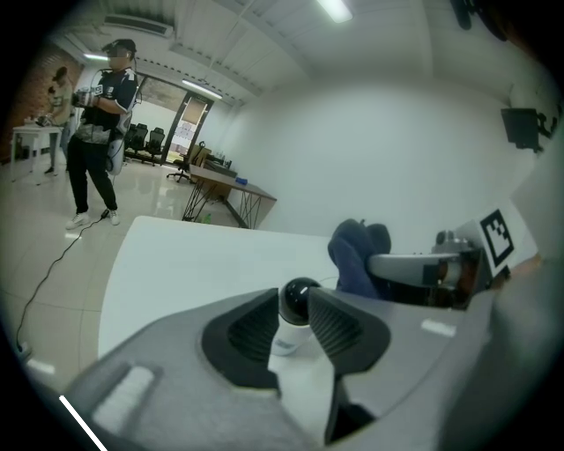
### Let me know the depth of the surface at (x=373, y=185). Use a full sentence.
The surface at (x=373, y=185) appears at a camera distance of 0.9 m.

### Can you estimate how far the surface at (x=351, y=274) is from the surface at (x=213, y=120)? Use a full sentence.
Going straight from the surface at (x=213, y=120) to the surface at (x=351, y=274) covers 5.2 m.

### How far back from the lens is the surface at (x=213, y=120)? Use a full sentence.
Measured from the camera, the surface at (x=213, y=120) is 3.3 m away.

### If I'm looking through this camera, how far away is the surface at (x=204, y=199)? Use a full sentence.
Measured from the camera, the surface at (x=204, y=199) is 2.3 m away.

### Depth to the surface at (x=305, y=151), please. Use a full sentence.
Seen from the camera, the surface at (x=305, y=151) lies at a depth of 1.4 m.

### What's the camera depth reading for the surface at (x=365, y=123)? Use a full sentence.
The camera depth at the surface at (x=365, y=123) is 1.0 m.

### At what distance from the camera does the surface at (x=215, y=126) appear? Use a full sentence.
The image puts the surface at (x=215, y=126) at a depth of 3.4 m.

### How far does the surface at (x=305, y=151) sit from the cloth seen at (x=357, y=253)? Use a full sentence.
The distance separating the cloth seen at (x=357, y=253) and the surface at (x=305, y=151) is roughly 1.6 m.

